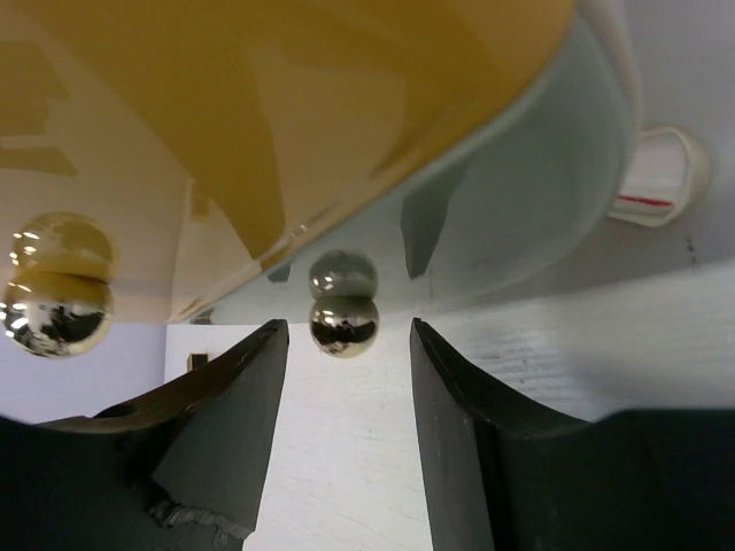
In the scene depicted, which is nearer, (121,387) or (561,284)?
(561,284)

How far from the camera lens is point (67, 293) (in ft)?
0.348

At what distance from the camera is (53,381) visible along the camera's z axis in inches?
32.05

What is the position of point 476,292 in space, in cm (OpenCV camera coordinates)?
(4.2, 0.4, 17.7)

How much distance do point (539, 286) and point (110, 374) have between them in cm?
91.6

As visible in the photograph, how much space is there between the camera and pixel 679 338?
0.115 m

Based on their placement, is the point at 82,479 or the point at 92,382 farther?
the point at 92,382

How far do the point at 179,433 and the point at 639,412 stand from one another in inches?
2.33

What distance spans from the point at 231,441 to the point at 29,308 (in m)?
0.058

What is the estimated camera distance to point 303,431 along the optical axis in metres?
0.306

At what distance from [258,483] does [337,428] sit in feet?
0.514

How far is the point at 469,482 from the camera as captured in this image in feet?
0.224

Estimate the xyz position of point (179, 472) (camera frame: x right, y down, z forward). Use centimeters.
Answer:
(-2.8, 2.8, 6.6)

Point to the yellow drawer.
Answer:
(288, 115)

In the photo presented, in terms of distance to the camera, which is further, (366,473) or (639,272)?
(366,473)

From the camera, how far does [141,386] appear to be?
0.883m

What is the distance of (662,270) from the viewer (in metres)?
0.120

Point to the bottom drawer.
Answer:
(517, 219)

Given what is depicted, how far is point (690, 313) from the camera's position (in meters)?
0.114
